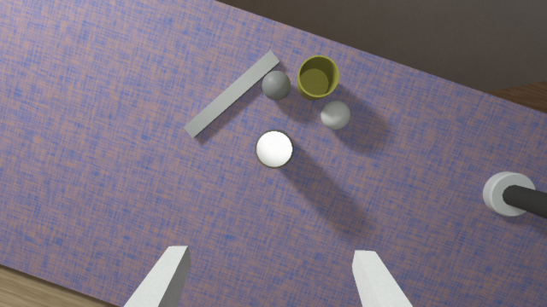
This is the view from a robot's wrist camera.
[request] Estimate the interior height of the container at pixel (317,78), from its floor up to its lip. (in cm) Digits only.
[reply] 7.6
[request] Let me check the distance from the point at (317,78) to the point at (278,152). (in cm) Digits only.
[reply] 19.5
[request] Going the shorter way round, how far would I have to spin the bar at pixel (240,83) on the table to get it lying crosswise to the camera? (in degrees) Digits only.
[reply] 40
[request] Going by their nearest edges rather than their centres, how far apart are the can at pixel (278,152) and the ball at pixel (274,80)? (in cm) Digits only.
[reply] 5.7
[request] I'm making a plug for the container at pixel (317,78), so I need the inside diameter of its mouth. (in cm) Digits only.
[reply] 6.5
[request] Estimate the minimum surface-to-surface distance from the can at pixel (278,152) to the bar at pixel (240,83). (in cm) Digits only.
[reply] 9.1
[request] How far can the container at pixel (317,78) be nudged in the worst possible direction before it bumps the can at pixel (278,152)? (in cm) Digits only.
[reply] 7.7
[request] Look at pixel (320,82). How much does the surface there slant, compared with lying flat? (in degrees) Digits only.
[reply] 0
